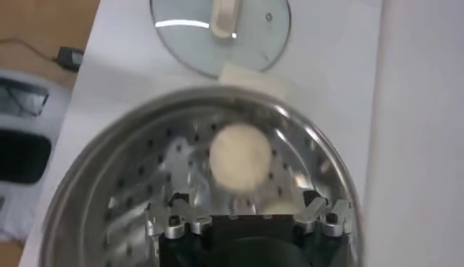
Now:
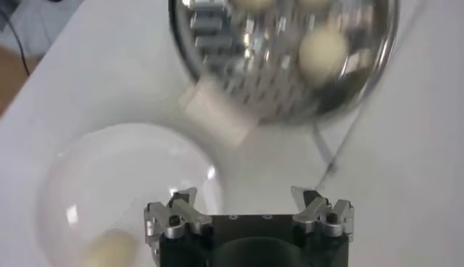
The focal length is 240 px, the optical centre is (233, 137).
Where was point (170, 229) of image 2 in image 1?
on the gripper
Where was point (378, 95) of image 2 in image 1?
[377, 173]
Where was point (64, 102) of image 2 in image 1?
out of view
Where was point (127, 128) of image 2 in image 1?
out of view
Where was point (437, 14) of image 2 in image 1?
[399, 62]
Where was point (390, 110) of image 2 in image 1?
[399, 183]
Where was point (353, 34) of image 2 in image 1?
hidden
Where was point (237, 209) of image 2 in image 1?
out of view
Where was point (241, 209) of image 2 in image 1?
out of view
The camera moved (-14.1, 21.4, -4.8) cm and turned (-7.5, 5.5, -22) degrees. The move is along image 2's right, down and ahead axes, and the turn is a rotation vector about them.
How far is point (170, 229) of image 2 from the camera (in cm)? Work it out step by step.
Same point in image 1: it moves with the camera, so can't triangulate
Depth by eye ≈ 14.1 cm
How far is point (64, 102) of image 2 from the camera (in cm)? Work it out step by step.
Same point in image 1: out of view, so can't triangulate
Depth by eye ≈ 39.4 cm
